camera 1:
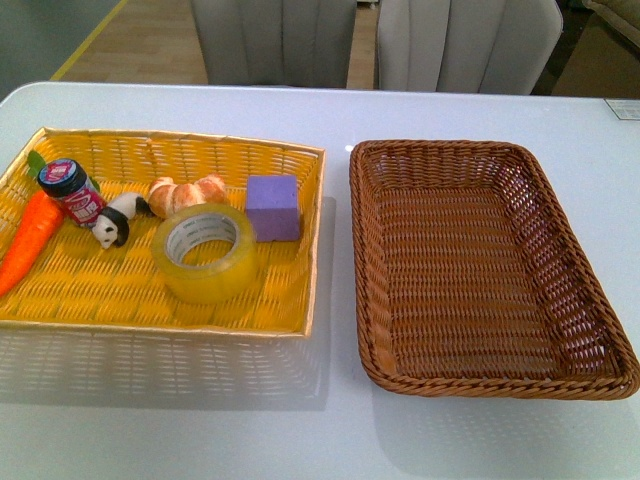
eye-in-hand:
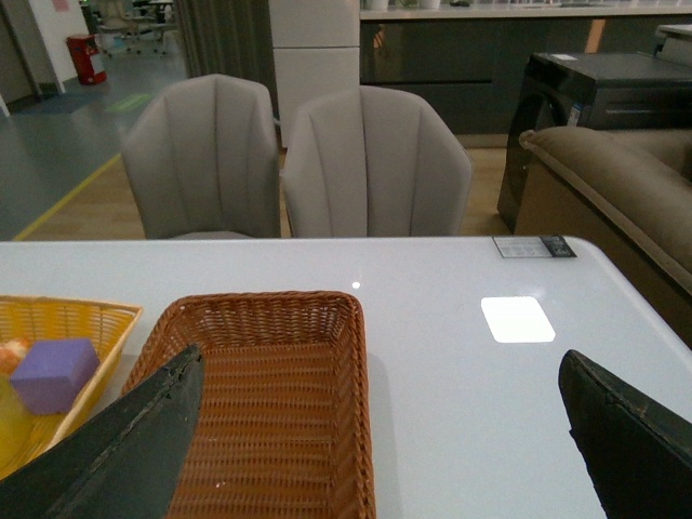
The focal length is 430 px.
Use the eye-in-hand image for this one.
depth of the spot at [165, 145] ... 49.2 inches
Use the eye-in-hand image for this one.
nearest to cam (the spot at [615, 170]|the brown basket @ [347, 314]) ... the brown basket @ [347, 314]
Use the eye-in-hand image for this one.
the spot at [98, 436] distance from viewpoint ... 2.7 inches
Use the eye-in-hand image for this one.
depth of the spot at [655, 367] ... 21.9 inches
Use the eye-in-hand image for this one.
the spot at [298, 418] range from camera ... 18.3 inches
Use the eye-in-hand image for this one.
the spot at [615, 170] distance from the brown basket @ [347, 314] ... 42.1 inches
